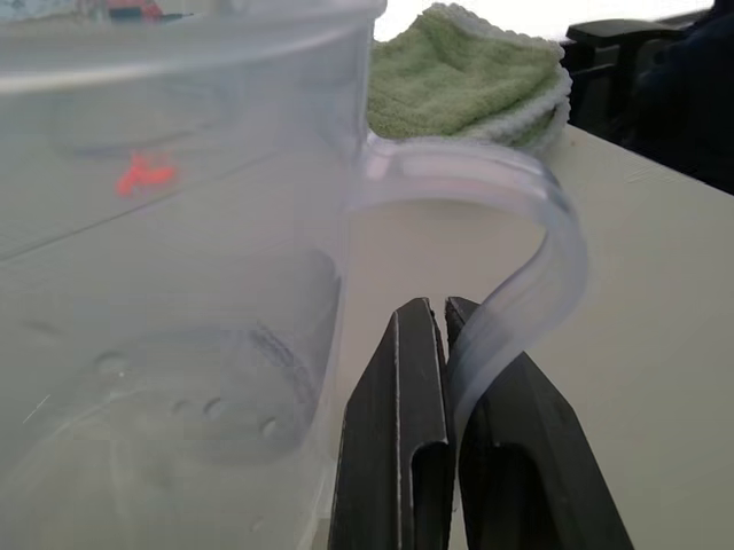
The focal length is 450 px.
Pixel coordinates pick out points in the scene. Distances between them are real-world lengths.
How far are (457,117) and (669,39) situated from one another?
2.323ft

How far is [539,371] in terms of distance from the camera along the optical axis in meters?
0.069

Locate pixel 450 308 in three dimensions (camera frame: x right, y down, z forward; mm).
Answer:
(15, 6, 79)

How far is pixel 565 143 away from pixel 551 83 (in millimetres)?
45

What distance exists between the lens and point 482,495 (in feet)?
0.205

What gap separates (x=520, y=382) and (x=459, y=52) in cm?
27.7

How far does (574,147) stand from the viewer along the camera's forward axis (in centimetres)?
29.2

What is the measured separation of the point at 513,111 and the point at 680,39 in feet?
2.275

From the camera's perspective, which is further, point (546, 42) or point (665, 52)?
point (665, 52)

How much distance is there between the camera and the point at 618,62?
71.0cm

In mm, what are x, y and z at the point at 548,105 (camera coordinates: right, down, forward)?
(106, -96, 257)

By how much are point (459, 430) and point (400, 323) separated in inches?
0.82

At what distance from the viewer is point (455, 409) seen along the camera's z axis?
0.213ft

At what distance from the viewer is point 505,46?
0.279m

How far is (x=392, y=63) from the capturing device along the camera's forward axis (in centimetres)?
29.4

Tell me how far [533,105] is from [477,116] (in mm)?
34

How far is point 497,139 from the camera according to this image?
250mm

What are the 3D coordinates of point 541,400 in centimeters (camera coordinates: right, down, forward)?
(2.6, 1.8, 6.5)

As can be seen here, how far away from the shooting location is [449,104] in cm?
25.3
